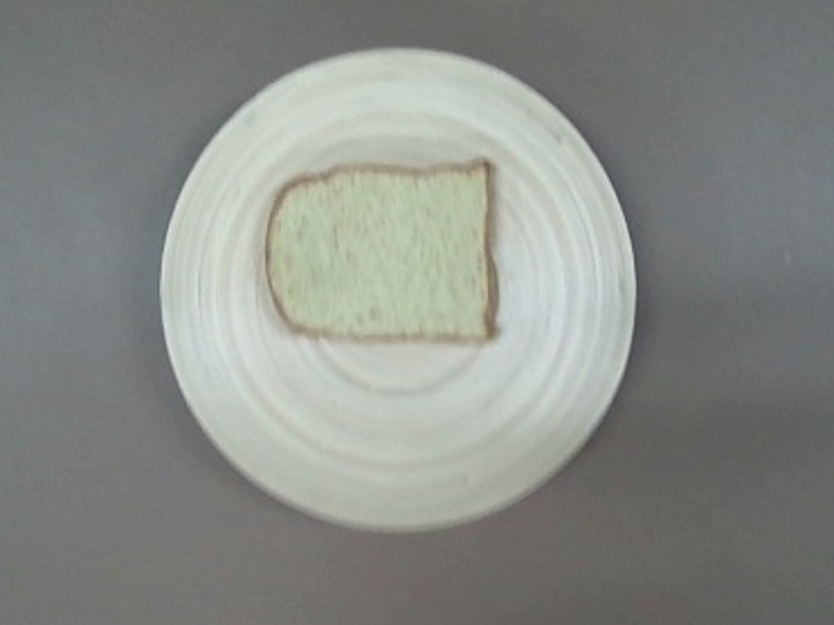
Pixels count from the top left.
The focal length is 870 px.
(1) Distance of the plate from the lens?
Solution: 0.590 meters
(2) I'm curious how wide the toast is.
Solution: 0.144 meters
